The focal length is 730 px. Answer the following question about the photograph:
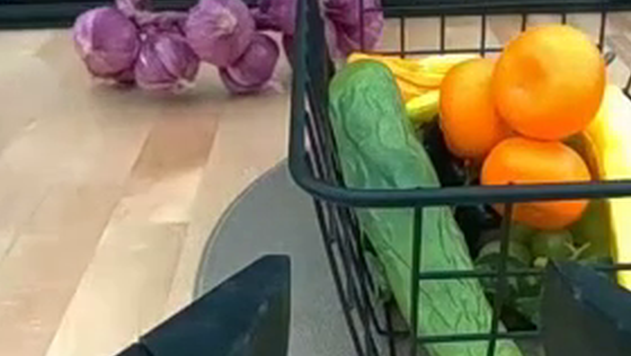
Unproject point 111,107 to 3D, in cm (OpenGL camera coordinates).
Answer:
(-15.4, 5.4, -56.3)

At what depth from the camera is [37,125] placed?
1.773 ft

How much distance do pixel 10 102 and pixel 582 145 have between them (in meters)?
0.443

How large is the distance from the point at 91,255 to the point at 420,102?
0.190 metres

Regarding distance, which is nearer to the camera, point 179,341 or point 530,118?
point 179,341

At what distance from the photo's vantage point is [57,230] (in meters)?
0.414

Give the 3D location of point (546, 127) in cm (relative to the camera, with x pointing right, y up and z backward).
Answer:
(9.3, 2.0, -28.8)

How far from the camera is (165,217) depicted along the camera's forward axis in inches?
16.49

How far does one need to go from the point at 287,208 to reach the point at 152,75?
184mm

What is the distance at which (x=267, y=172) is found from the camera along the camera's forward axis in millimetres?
460

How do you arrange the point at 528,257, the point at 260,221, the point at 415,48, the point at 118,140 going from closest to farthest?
1. the point at 528,257
2. the point at 260,221
3. the point at 118,140
4. the point at 415,48

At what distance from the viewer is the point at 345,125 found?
32.4cm

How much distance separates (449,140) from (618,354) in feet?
0.841

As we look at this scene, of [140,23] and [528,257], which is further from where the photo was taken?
[140,23]

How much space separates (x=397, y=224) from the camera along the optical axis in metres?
0.272

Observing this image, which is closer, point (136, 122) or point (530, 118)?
point (530, 118)

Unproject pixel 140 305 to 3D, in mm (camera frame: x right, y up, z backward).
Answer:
(-82, -60, -353)

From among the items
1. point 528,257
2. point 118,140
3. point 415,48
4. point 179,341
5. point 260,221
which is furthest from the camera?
point 415,48

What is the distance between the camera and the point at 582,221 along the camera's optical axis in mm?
292

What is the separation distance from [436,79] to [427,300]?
152 mm

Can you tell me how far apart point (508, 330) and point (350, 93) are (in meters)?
0.127

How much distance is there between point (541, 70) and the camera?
0.284m

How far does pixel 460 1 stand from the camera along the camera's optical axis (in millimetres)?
707
